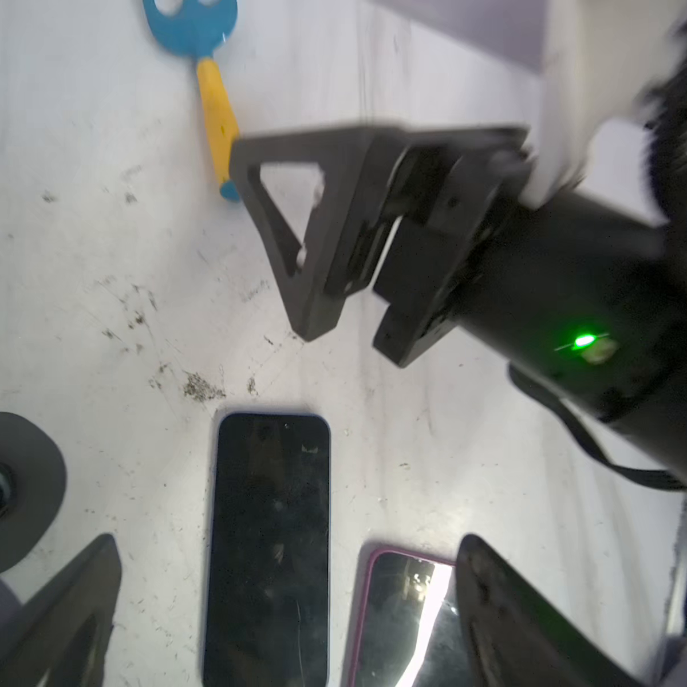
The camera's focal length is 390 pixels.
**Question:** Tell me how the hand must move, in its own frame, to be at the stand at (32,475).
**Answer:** Left by 159 mm, down by 88 mm, forward by 112 mm

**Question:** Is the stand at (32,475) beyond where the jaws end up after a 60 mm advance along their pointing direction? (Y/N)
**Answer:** Y

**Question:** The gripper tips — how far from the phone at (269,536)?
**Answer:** About 152 mm

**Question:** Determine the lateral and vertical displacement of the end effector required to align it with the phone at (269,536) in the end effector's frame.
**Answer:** Left by 14 mm, down by 117 mm

